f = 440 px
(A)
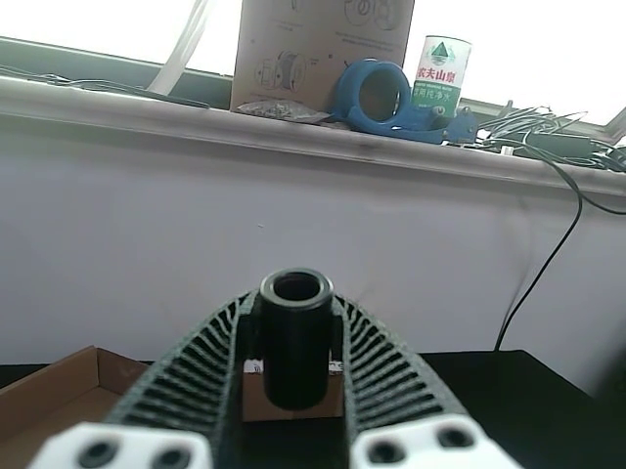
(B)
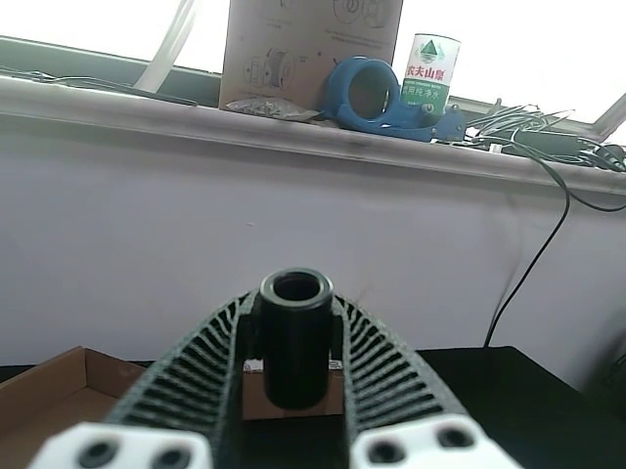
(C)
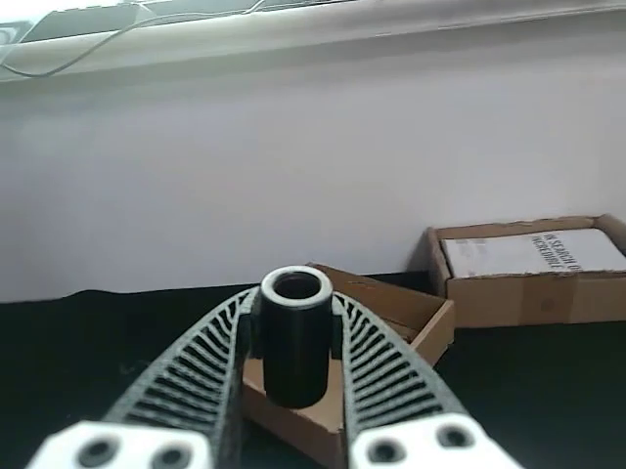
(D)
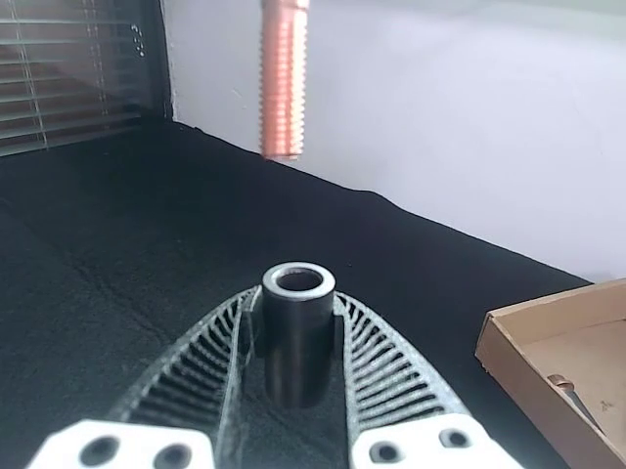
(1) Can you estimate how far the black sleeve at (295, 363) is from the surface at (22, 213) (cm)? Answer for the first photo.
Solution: Looks like 40.0 cm.
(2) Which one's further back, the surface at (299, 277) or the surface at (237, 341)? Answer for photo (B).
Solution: The surface at (299, 277) is more distant.
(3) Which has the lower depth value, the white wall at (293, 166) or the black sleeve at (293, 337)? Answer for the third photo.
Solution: The black sleeve is in front.
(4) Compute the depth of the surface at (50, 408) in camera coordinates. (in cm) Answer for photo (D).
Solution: Estimated at 30.0 cm.
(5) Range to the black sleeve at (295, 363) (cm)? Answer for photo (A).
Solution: It's roughly 12.5 cm from the lens.
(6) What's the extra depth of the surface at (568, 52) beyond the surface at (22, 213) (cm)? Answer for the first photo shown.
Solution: 35.1 cm more distance.
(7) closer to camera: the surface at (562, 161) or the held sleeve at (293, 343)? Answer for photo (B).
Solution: The held sleeve at (293, 343) is closest.
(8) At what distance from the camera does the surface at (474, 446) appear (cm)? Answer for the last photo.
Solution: Somewhere near 7.4 cm.
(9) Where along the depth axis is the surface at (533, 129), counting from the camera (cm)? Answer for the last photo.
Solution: The surface at (533, 129) sits about 40.6 cm away.
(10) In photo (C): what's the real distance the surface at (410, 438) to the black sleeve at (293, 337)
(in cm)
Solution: approx 5.1 cm
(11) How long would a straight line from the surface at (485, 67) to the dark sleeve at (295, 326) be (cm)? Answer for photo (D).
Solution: roughly 37.7 cm
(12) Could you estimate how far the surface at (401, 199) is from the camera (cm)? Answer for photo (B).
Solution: About 54.3 cm.
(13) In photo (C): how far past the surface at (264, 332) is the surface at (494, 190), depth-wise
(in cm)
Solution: It's 33.7 cm deeper.
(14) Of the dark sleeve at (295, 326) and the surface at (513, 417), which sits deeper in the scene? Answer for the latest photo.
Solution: The surface at (513, 417) lies farther out.
